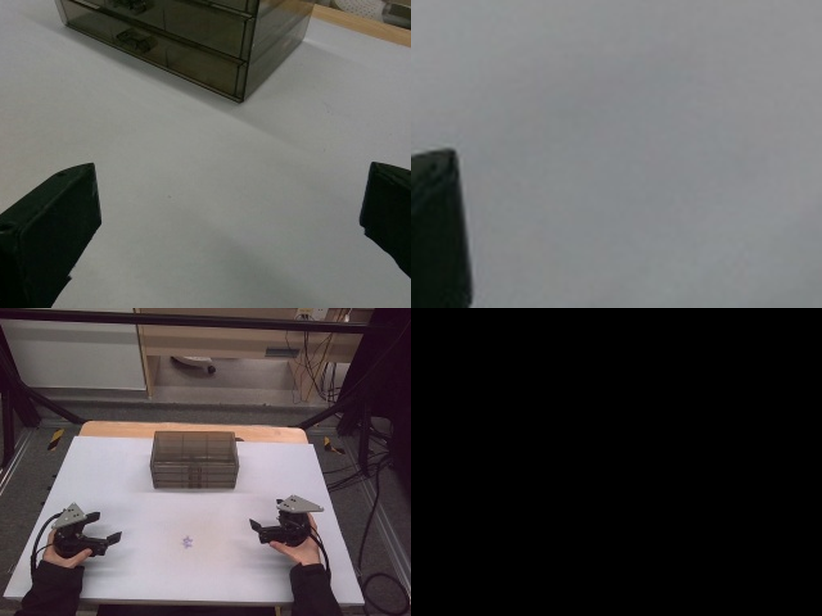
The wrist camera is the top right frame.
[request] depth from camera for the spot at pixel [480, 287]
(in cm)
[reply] ~13.7 centimeters
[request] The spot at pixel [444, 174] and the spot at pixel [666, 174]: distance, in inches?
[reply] ~3.0 inches
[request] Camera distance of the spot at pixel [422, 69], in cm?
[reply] ~17.2 centimeters
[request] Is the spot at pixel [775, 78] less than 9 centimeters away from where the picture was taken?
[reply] Nope
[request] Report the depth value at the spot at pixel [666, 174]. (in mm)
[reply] ~154 millimeters
